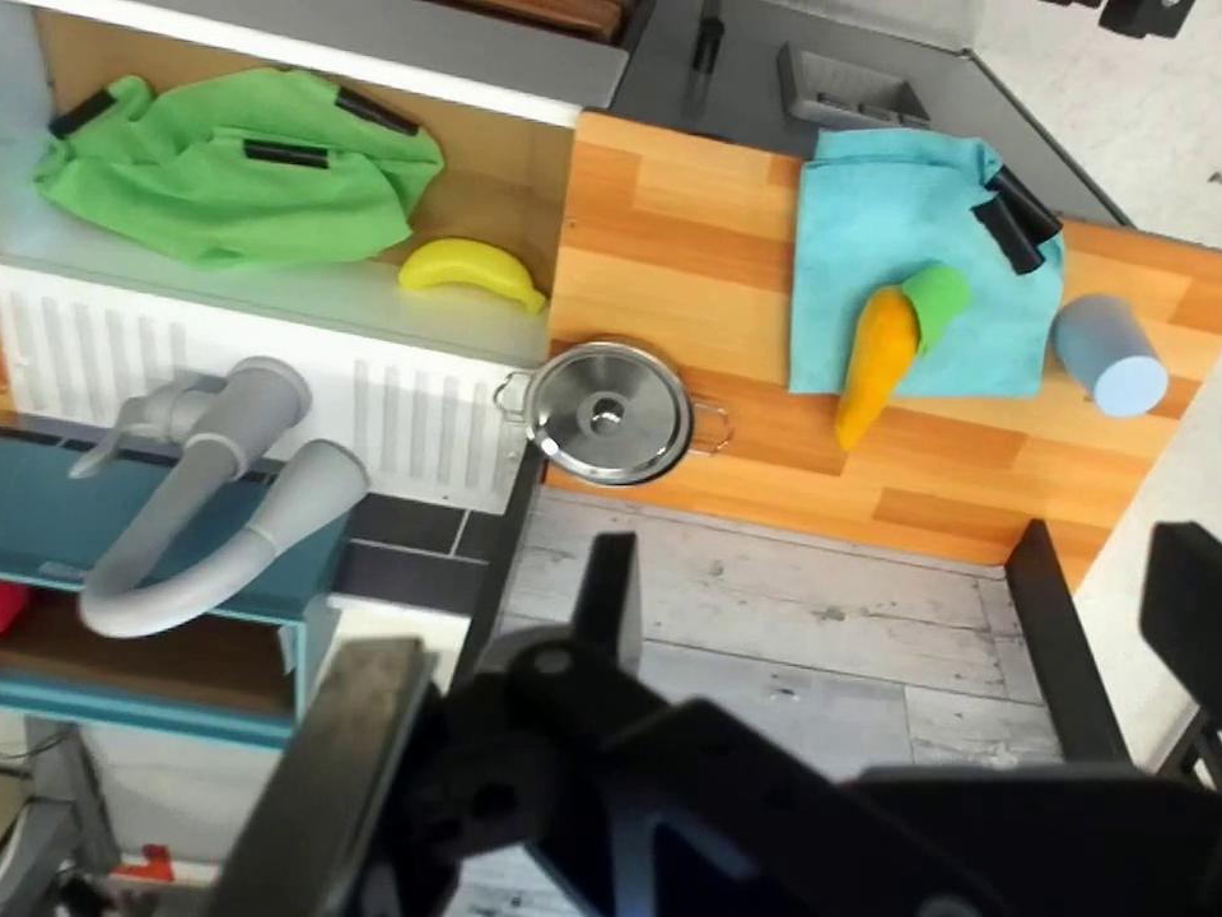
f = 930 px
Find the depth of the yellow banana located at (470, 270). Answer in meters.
Approximately 0.611 meters.
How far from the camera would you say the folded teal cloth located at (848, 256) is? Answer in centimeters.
About 51.8 centimeters.
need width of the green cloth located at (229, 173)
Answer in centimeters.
Approximately 11.8 centimeters.
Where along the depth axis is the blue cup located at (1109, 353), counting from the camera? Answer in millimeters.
Its depth is about 500 millimeters.
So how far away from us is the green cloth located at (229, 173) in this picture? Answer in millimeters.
Close to 596 millimeters.
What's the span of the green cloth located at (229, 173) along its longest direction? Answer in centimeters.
That's around 26.5 centimeters.
